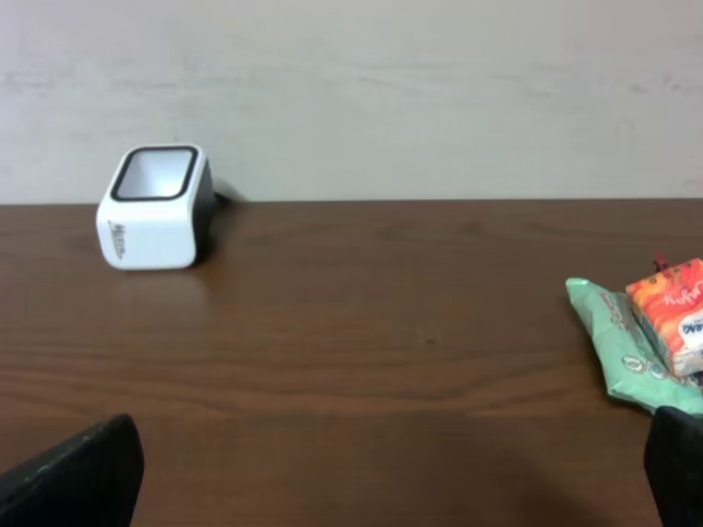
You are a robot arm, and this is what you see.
With respect to the fingers, the mint packet at x=624, y=360 is located on the right.
Distance from the claw tips to the orange pack at x=692, y=316 is estimated at 0.292m.
Ignoring sideways offset, the mint packet at x=624, y=360 is ahead of the fingertips along the gripper's pointing direction by 0.198m.
